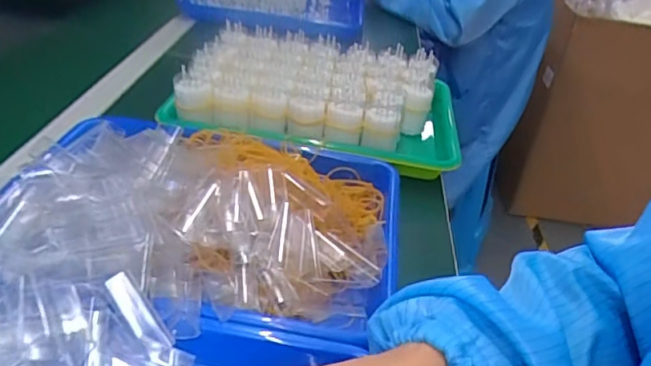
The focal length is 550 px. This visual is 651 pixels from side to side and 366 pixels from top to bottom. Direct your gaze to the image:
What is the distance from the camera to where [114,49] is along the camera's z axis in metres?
1.327

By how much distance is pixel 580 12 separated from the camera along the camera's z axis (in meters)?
1.546

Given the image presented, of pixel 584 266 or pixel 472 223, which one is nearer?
pixel 584 266

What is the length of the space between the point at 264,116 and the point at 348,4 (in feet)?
2.065

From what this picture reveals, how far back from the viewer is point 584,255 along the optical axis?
32.7cm

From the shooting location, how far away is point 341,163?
22.54 inches

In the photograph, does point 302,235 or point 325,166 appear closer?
point 302,235

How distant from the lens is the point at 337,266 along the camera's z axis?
413mm

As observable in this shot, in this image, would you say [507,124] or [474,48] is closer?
[474,48]

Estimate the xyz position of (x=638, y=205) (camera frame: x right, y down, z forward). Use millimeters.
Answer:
(1158, 84, 2032)

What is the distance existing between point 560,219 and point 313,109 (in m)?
1.679

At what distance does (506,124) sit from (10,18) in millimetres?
1303

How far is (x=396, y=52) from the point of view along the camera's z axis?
2.448ft

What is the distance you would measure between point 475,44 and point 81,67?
3.298 feet

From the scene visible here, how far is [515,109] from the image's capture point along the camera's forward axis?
140.3cm

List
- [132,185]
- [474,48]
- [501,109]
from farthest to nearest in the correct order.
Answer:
[501,109] > [474,48] > [132,185]

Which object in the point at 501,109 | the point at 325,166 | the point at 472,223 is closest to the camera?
the point at 325,166

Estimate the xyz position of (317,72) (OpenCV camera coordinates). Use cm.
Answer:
(-0.9, -13.3, 66.5)

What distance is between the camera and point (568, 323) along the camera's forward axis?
29.1 centimetres

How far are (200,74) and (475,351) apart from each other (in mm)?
455

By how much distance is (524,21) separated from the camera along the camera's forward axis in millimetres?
1279

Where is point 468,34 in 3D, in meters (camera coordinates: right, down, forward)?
(0.307, -0.317, 1.178)

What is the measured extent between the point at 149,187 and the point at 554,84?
1.499 meters
